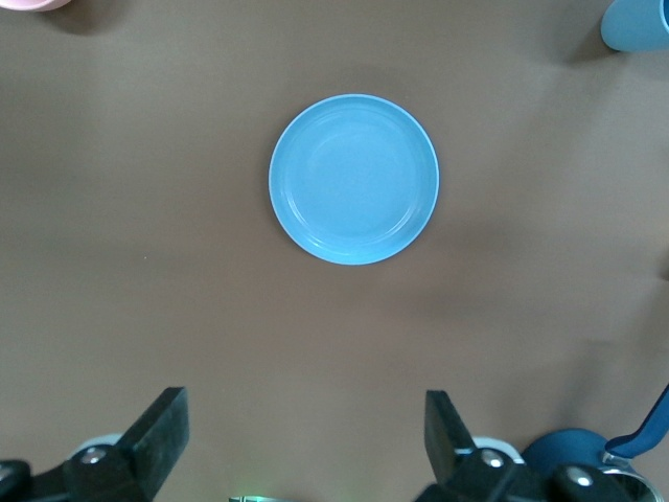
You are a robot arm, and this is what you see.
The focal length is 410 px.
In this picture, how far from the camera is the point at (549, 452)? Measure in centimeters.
Maybe 57.4 cm.

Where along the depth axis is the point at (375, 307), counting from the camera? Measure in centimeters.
Its depth is about 54.4 cm.

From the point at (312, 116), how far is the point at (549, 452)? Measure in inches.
22.2 in

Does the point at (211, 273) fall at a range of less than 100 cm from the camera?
yes

